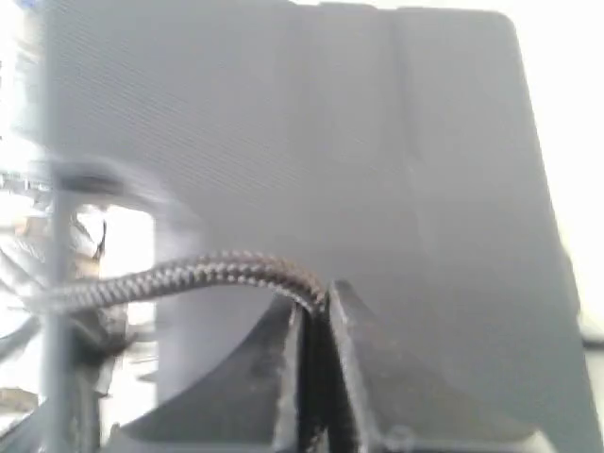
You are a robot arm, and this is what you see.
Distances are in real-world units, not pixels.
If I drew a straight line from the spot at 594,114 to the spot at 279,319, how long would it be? 0.201 m
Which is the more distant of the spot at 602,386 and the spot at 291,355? the spot at 602,386
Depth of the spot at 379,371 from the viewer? 0.074 m
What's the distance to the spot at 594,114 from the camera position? 0.221 m
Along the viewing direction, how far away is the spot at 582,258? 0.224 m
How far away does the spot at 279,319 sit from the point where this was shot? 0.094 m
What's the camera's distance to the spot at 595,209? 0.220 m
